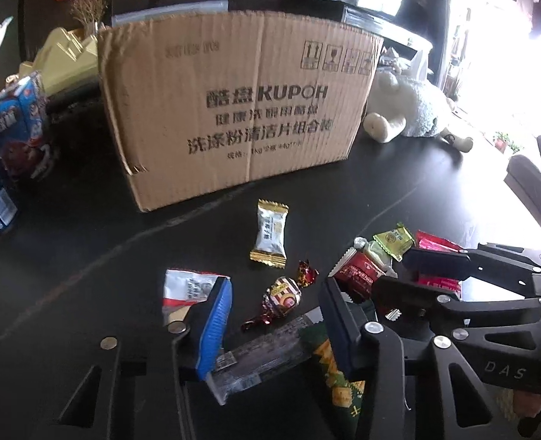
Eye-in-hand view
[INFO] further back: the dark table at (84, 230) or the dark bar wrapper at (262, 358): The dark table
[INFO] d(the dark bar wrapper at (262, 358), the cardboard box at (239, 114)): 160 mm
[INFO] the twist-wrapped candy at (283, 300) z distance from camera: 141 mm
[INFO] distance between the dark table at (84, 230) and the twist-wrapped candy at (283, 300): 186 mm
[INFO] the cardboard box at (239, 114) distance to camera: 159 mm
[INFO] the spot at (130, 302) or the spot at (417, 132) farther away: The spot at (417, 132)
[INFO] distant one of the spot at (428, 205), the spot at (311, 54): The spot at (428, 205)
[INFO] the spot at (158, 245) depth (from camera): 172 mm
